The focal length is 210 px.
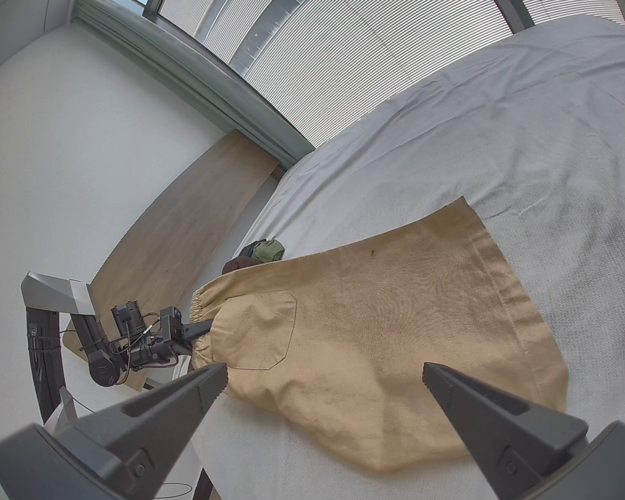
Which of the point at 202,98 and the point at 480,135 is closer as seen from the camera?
the point at 480,135

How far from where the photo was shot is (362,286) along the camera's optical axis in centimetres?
26.6

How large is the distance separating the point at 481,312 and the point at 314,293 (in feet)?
0.70

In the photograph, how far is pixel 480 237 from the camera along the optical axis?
17.7 centimetres

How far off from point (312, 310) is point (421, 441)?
206 mm

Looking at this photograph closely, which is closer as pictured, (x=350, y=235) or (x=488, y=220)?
(x=488, y=220)

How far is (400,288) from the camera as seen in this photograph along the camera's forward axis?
0.745 ft

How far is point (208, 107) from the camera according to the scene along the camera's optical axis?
3.817 ft

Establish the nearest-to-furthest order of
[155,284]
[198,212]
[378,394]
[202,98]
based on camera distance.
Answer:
[378,394]
[155,284]
[198,212]
[202,98]

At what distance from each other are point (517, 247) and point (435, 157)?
0.24m

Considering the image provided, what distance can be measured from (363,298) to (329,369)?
94 millimetres

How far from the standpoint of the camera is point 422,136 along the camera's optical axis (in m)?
0.41

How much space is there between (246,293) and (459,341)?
1.007 ft

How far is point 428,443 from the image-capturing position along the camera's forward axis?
110 mm

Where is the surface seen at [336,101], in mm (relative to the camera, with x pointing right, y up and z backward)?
(130, 857, -1071)

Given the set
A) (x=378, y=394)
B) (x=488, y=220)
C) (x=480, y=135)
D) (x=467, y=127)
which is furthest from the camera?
(x=467, y=127)

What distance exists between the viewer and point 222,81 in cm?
100.4

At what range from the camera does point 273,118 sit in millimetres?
1168

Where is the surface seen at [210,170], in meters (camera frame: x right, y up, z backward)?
(-0.579, 0.451, -1.104)

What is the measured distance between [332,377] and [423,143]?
458 millimetres

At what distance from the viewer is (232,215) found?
1113mm

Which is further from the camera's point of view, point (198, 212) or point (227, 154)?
point (227, 154)

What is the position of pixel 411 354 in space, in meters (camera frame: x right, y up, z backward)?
(0.093, -0.098, -0.174)
